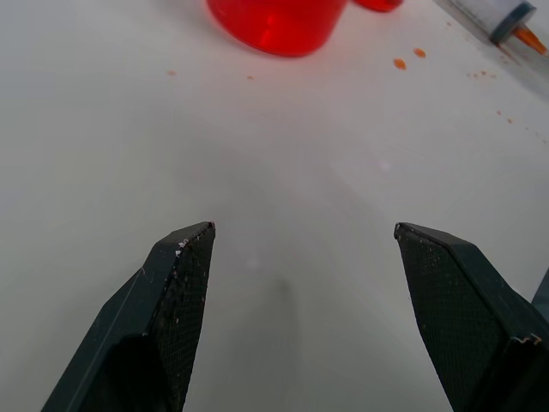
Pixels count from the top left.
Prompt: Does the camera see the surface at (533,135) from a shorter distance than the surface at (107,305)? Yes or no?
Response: No

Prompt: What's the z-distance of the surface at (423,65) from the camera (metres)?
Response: 0.243 m

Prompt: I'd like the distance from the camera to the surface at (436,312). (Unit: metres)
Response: 0.078 m

